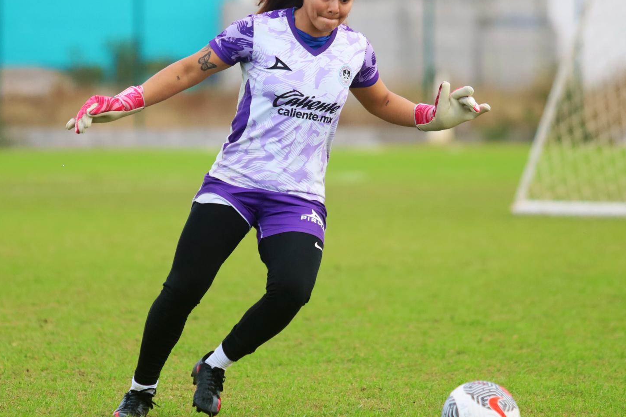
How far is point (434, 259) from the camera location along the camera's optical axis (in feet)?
61.3

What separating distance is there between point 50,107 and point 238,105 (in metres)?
43.0

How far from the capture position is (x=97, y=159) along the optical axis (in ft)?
141

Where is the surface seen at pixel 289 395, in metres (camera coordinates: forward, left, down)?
(9.86, 0.11, 0.86)

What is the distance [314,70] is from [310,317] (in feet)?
15.3

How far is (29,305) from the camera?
1428 cm

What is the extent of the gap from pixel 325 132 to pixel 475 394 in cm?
158

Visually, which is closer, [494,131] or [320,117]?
[320,117]

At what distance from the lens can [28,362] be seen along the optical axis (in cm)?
1110

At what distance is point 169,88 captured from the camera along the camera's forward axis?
9.08m

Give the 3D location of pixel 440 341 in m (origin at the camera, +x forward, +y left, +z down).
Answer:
(12.25, -0.73, 0.76)

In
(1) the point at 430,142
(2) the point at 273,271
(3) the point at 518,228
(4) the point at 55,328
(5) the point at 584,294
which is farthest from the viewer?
(1) the point at 430,142

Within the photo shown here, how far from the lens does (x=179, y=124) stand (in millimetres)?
52772

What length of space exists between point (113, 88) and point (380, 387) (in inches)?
1739

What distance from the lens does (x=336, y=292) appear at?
15.5 meters

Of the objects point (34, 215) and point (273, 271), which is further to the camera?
point (34, 215)

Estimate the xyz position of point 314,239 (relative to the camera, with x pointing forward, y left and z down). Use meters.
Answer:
(9.13, -0.01, 0.13)

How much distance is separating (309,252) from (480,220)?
1512 cm

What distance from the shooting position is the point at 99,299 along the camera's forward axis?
14.8 metres

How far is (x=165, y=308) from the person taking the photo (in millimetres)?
8944

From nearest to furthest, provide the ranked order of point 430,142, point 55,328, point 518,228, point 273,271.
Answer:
point 273,271 → point 55,328 → point 518,228 → point 430,142

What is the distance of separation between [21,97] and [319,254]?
42.8 meters

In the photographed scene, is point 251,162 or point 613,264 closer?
point 251,162
